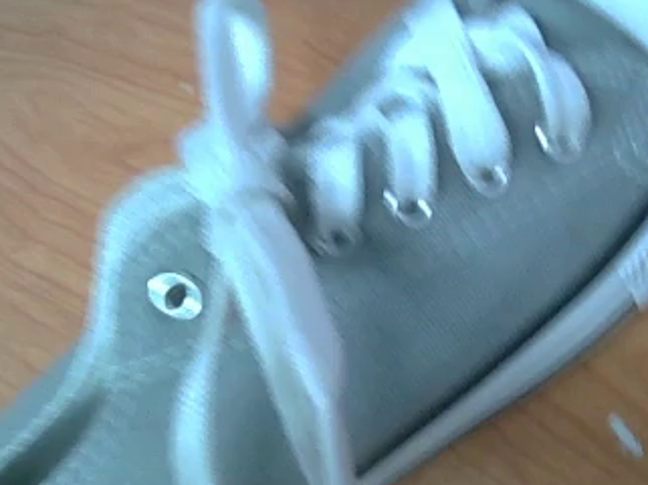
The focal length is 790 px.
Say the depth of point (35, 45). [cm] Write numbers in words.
thirty centimetres

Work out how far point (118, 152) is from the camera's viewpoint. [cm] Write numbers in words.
twenty-six centimetres

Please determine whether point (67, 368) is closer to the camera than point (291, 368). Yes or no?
no

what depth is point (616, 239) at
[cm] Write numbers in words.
sixteen centimetres

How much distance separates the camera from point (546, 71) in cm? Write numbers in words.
fifteen centimetres

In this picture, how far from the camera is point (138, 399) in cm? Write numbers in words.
sixteen centimetres

